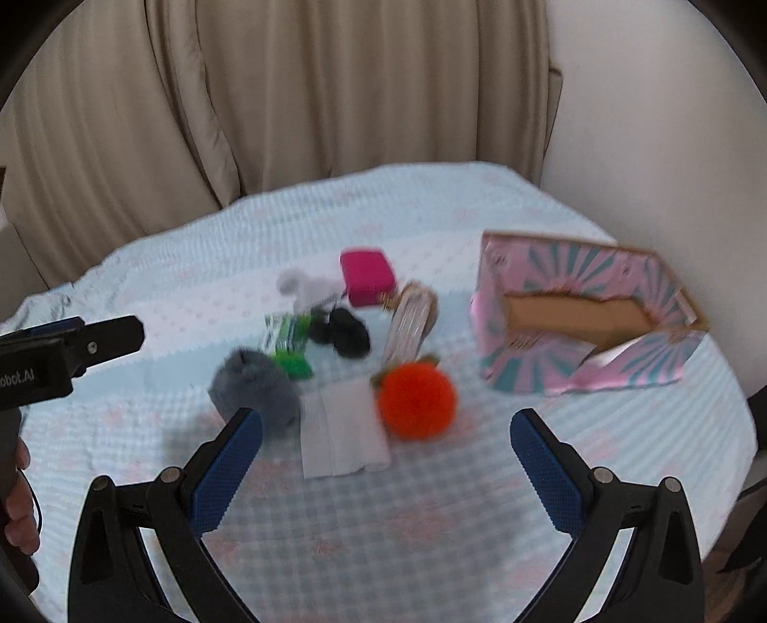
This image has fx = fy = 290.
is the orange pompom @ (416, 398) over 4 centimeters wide Yes.
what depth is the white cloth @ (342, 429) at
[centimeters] Roughly 29.5 centimeters from the viewpoint.
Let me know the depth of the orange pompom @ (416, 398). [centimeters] It's roughly 26.0 centimeters from the lens.
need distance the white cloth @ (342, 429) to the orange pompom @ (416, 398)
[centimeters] Roughly 9.3 centimeters.
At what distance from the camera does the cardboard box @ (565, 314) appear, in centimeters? About 35.9 centimeters.
